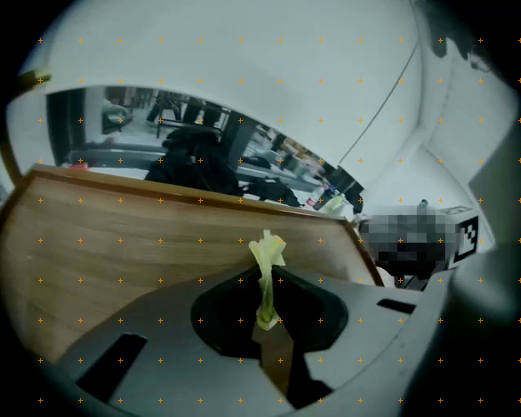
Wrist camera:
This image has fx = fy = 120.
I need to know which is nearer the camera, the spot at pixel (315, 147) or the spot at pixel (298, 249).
spot at pixel (298, 249)
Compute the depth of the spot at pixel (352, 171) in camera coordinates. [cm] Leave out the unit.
113.1
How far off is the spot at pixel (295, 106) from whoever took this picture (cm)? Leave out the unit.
43.3
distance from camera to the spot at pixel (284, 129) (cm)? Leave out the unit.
50.4
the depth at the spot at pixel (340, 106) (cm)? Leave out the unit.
49.9
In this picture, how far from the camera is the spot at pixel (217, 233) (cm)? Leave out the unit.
12.4
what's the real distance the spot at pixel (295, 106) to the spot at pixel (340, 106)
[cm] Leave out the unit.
32.0
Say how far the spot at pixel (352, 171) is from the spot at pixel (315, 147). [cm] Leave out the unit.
79.2
